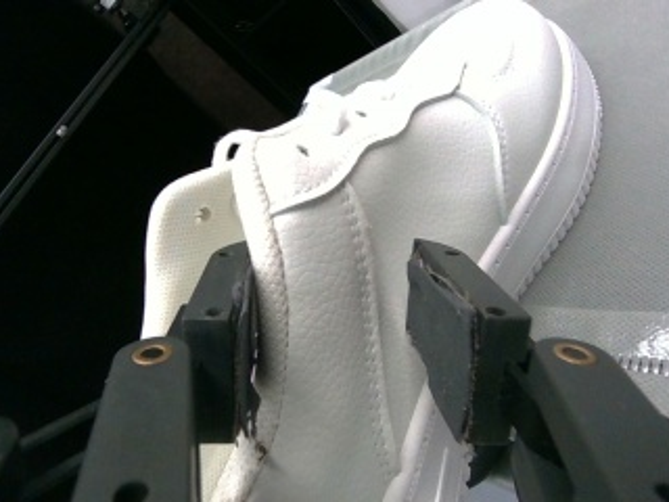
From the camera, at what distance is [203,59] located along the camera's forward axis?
3.955ft

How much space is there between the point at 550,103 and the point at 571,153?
0.019 m

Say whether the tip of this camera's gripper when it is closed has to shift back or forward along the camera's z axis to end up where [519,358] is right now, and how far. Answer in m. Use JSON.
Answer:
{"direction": "back", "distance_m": 0.038}

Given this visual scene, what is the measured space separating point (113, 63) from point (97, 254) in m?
0.458

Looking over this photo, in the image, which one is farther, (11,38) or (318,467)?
(11,38)

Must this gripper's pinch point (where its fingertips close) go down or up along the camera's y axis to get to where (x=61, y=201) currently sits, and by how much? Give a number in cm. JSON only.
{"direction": "up", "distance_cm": 11.8}

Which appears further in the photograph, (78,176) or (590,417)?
(78,176)

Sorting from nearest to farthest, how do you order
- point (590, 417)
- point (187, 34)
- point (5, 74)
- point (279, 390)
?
point (590, 417), point (279, 390), point (5, 74), point (187, 34)

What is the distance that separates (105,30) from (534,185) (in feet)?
3.936

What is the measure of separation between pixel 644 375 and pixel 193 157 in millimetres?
1205

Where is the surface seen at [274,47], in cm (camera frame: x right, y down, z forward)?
(-17.1, -57.9, 127.6)

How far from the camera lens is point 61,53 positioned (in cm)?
97.8

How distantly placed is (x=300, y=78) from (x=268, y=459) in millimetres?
1375

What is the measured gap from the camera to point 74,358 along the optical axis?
1.025m

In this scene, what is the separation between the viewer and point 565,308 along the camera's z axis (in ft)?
0.488

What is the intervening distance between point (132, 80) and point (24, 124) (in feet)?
0.910

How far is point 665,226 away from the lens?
5.55 inches

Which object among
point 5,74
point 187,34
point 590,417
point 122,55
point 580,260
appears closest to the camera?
point 590,417

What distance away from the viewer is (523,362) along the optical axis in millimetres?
75

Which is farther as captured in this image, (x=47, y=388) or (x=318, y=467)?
(x=47, y=388)

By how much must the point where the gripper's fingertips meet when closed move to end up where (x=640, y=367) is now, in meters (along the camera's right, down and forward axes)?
(0.081, 0.024, 0.014)

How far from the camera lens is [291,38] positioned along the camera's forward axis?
1295 millimetres

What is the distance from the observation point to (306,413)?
88 mm

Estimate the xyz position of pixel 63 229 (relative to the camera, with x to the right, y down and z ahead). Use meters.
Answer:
(-0.620, -0.050, 0.989)

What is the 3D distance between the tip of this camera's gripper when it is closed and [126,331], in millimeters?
1128

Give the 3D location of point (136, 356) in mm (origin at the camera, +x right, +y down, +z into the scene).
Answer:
(-30, 16, 66)

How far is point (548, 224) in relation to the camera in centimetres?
15.3
